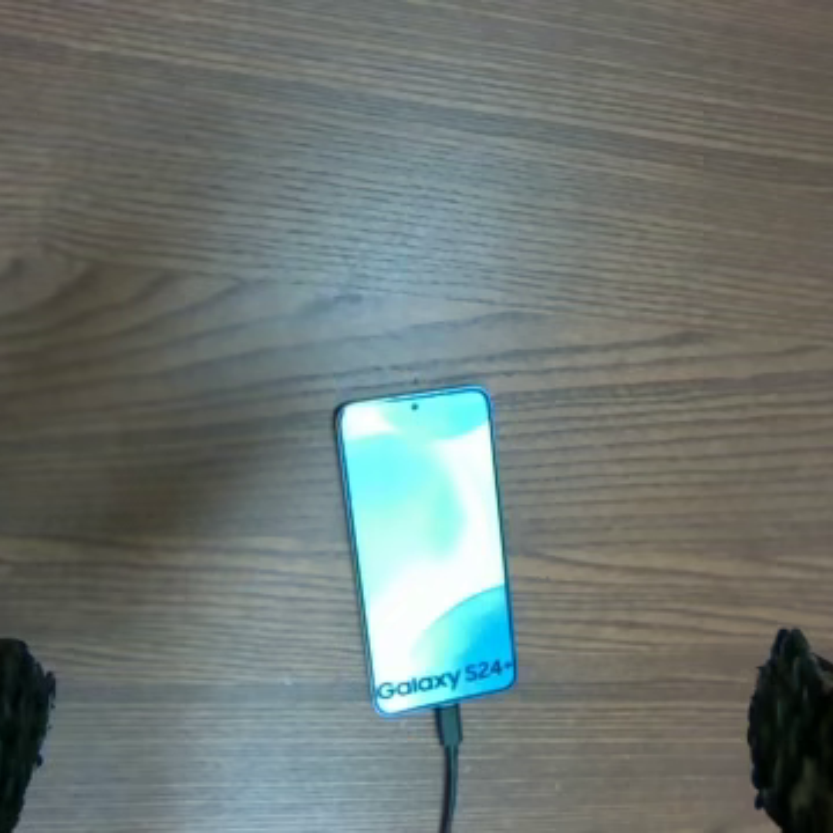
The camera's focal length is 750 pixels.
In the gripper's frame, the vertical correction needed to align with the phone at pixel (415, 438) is 0.10 m down.
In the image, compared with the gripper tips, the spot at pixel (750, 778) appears lower.
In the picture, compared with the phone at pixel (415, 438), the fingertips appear lower.
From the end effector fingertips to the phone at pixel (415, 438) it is 0.27 m.
